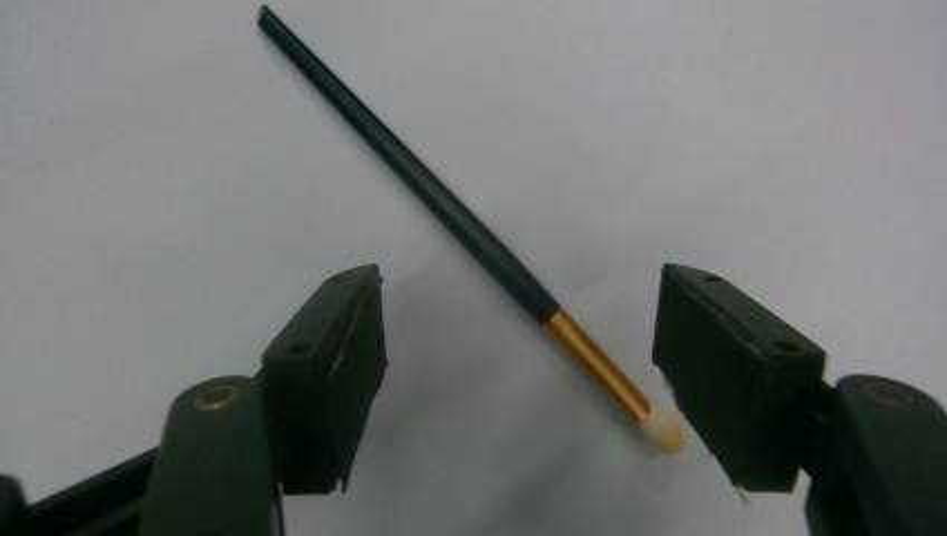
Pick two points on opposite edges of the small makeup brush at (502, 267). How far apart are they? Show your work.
Actual size: about 15.8 cm
Endpoints: (260, 25), (680, 445)
Size in the image = sqrt((680 - 260)^2 + (445 - 25)^2) = 594 px
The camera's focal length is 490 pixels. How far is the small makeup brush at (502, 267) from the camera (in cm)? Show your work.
Distance from the camera = focal length * actual size / size in the image = 490 * 15.8 / 594 = 13.0 cm
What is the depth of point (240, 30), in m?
0.125
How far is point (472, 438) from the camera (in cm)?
12.5
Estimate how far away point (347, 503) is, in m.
0.119
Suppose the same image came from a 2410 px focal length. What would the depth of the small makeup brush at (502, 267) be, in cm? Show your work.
Distance from the camera = focal length * actual size / size in the image = 2410 * 15.8 / 594 = 64.1 cm
